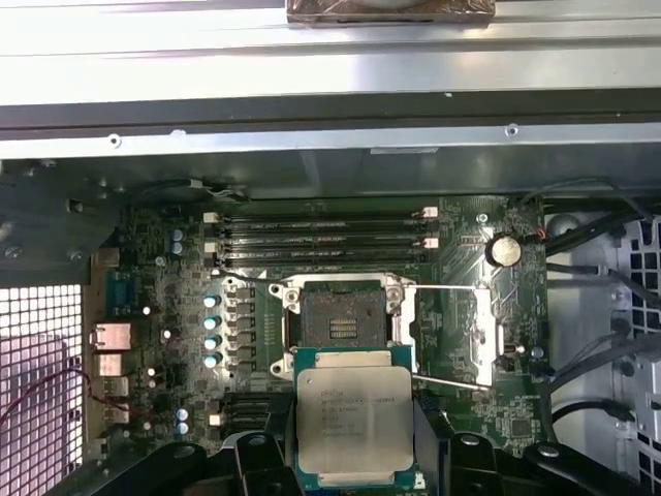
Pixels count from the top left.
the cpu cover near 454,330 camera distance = 28.5 centimeters
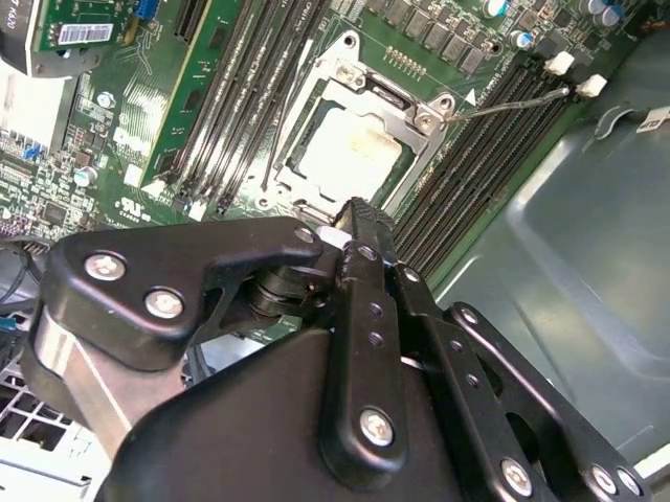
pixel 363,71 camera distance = 19.6 centimeters
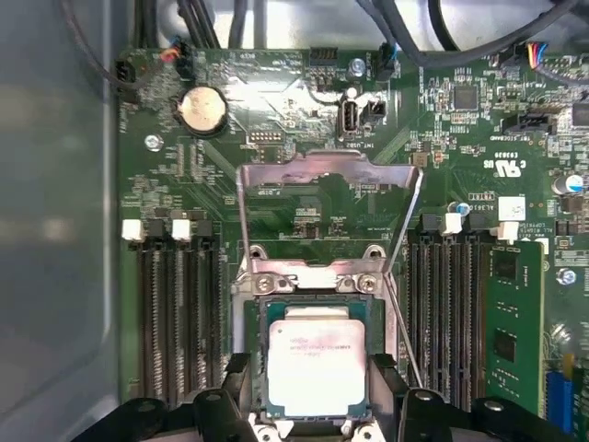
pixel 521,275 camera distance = 14.6 centimeters
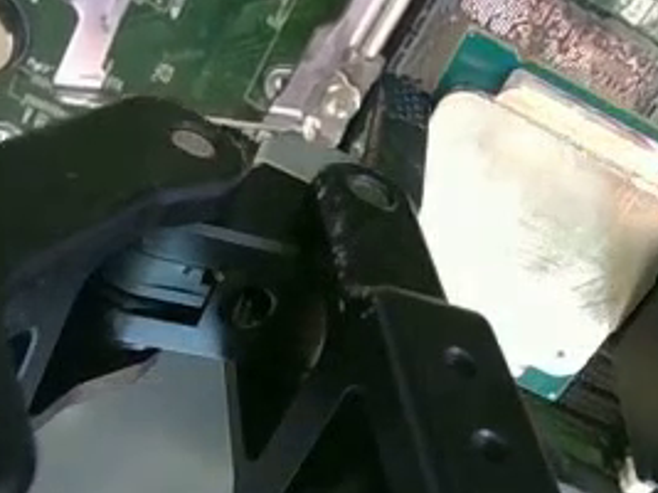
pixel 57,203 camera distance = 9.0 centimeters
